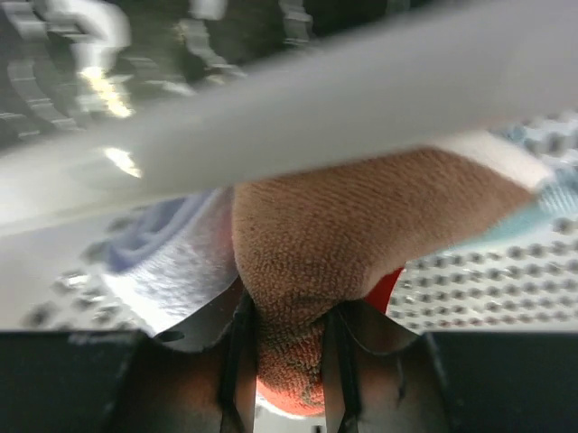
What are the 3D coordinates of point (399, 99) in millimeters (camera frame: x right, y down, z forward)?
(41, -46, 134)

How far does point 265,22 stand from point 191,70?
0.038 m

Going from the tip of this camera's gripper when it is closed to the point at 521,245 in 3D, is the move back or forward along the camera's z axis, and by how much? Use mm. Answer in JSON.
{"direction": "forward", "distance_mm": 35}

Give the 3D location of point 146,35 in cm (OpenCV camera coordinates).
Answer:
(-5.7, -7.3, 13.8)

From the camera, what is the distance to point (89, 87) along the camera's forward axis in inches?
6.20

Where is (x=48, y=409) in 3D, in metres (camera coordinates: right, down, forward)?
(-0.021, 0.016, 0.030)

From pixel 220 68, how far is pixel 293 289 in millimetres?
97

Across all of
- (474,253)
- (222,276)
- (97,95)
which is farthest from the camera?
(474,253)

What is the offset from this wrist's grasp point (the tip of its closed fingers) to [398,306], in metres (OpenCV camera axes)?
(0.073, 0.038, 0.087)

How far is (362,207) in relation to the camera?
0.093 m

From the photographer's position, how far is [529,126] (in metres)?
0.140

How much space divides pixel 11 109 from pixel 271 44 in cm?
13.6

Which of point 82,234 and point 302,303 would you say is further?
point 82,234

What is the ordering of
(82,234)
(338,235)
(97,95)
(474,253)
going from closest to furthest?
(338,235), (97,95), (474,253), (82,234)

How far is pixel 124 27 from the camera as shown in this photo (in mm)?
137

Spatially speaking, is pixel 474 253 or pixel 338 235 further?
pixel 474 253

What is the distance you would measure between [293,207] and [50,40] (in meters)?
0.134

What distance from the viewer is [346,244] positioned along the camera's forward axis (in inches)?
3.68

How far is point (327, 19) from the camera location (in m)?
0.124

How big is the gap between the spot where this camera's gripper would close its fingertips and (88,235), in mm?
149

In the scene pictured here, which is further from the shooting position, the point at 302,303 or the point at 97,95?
the point at 97,95

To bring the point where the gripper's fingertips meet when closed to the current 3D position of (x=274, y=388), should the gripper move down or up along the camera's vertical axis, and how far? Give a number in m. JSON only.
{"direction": "down", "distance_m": 0.035}

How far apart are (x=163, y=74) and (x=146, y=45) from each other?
0.012 m

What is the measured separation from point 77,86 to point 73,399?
0.168m

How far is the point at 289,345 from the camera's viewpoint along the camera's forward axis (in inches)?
4.03

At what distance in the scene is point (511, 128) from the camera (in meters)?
0.141

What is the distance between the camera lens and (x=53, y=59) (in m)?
0.151
